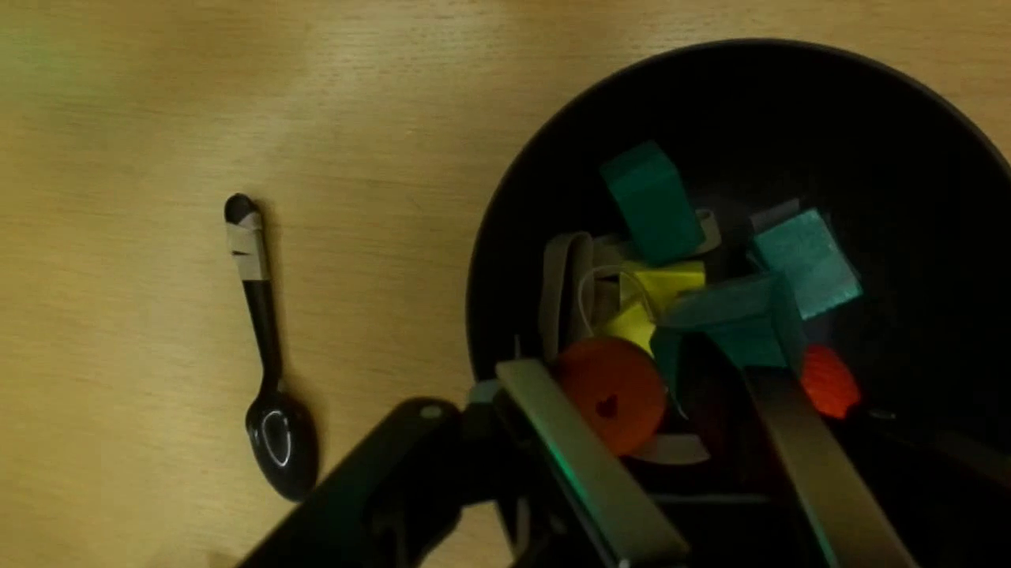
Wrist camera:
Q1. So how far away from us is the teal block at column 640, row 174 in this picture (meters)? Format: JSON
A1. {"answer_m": 0.210}

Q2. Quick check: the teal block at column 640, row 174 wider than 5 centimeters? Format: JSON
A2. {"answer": false}

